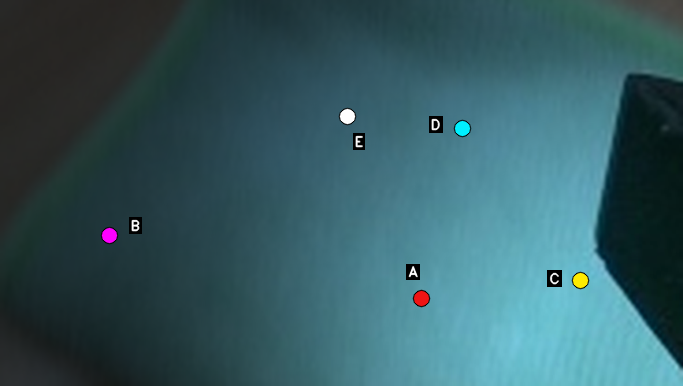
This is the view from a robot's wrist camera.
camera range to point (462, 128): 178 mm
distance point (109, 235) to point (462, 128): 78 mm
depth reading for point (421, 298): 161 mm
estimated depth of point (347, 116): 175 mm
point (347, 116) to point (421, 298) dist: 42 mm
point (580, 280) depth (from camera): 167 mm
